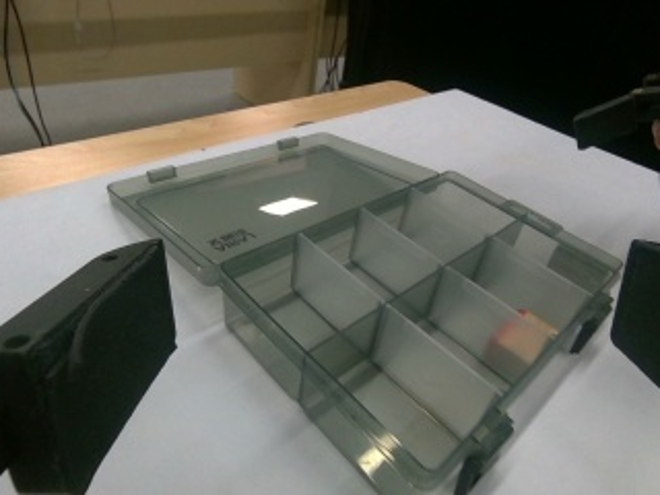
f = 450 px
Input: Checking: how far is pixel (621, 405) from my camera right now (meters)?
Output: 0.229 m
Input: Compare the depth of pixel (285, 386) and pixel (114, 34). Which is farther?
Output: pixel (114, 34)
Input: How far from the camera would you say pixel (262, 432) is (meters)?
Output: 0.194 m
Input: Which is nearer to the camera, would you say: pixel (611, 91) or pixel (430, 273)?
Output: pixel (430, 273)
Input: How far back from the lens is pixel (361, 265) (meters)?
Output: 0.282 m
